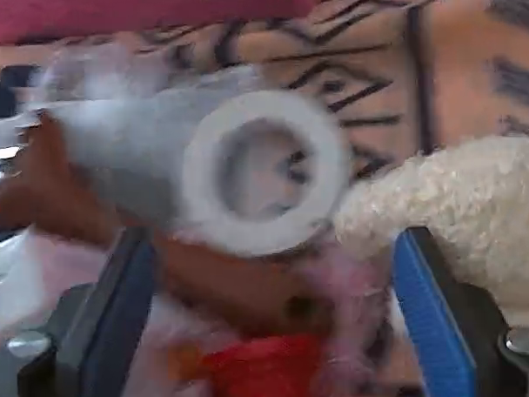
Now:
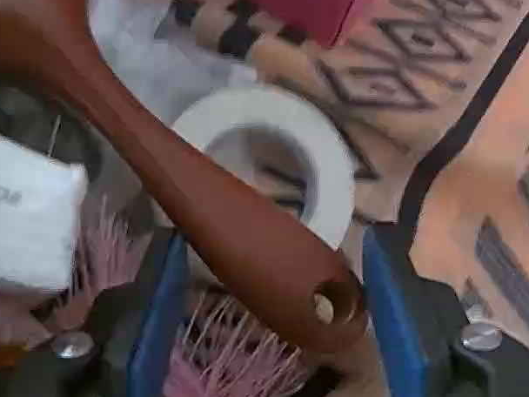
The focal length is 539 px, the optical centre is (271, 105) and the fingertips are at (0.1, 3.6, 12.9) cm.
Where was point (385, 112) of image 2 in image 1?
[351, 31]
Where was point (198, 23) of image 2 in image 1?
[195, 60]
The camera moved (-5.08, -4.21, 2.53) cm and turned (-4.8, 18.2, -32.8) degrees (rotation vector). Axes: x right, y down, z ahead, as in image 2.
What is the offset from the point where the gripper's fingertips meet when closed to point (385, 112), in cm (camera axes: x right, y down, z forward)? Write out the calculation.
In image 1: (351, 31)
Lens distortion: small
Corrected for the turn = (351, 31) rotated by (4.8, -18.2, 32.8) degrees = (228, -5)
Disparity in x = 228 − 385 = -157 px
Pixels from centre = 228 − 271 = -43 px
Depth = (focal length × move right − pixels from centre × move ahead) / disparity = (539 × (-5.08) − (-43) × 2.53) / (-157) = (-2738.12 − (-108.79)) / (-157) = -2629.33 / (-157) = 16.7 cm
Right of the camera = (x − centre x) × depth / focal length = (385 − 271) × 16.7 / 539 = 3.5 cm
Down from the camera = (y − centre y) × depth / focal length = (112 − 105) × 16.7 / 539 = 0.2 cm
Offset = (right, down, depth) − fingertips = (3.5, 0.2, 16.7) − (0.1, 3.6, 12.9) = (3.4, -3.4, 3.8) cm
Between the fingers? no
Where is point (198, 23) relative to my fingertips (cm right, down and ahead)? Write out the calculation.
In image 1: (195, 60)
Lens distortion: small
Corrected for the turn = (195, 60) rotated by (4.8, -18.2, 32.8) degrees = (69, -79)
Disparity in x = 69 − 198 = -129 px
Pixels from centre = 69 − 271 = -202 px
Depth = (focal length × move right − pixels from centre × move ahead) / disparity = (539 × (-5.08) − (-202) × 2.53) / (-129) = (-2738.12 − (-511.06)) / (-129) = -2227.06 / (-129) = 17.3 cm
Right of the camera = (x − centre x) × depth / focal length = (198 − 271) × 17.3 / 539 = -2.3 cm
Down from the camera = (y − centre y) × depth / focal length = (23 − 105) × 17.3 / 539 = -2.6 cm
Offset = (right, down, depth) − fingertips = (-2.3, -2.6, 17.3) − (0.1, 3.6, 12.9) = (-2.4, -6.2, 4.4) cm
Between the fingers? no
